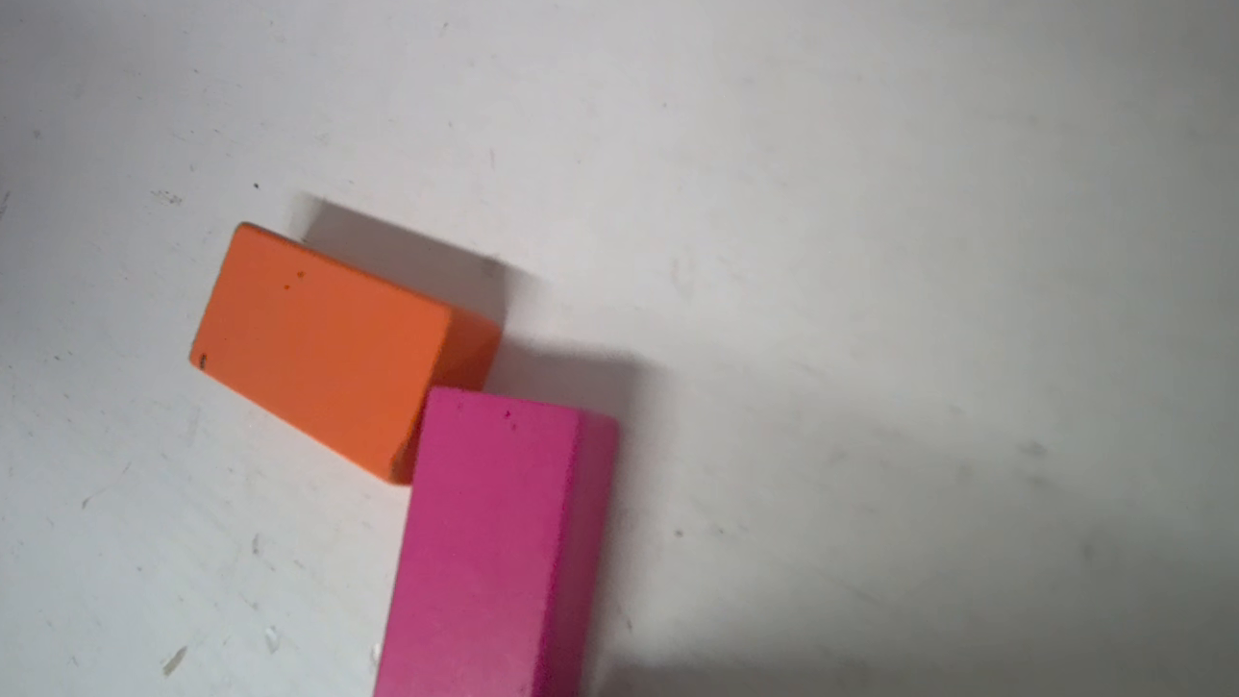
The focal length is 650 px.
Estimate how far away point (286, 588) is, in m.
0.128
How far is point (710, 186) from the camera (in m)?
0.103
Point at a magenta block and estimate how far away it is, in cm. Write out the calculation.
Position in the image: (510, 482)
Edges: (390, 613), (583, 647)
Size in the image = √((583 - 390)² + (647 - 613)²) = 196 px
Actual size ≈ 3.1 cm
Distance = focal length · actual size / size in the image = 650 · 3.1 / 196 = 10.3 cm
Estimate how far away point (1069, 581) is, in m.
0.079
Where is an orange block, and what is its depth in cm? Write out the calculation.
Position in the image: (331, 345)
Edges: (309, 434), (372, 275)
Size in the image = √((372 - 309)² + (434 - 275)²) = 171 px
Actual size ≈ 2.8 cm
Distance = focal length · actual size / size in the image = 650 · 2.8 / 171 = 10.6 cm
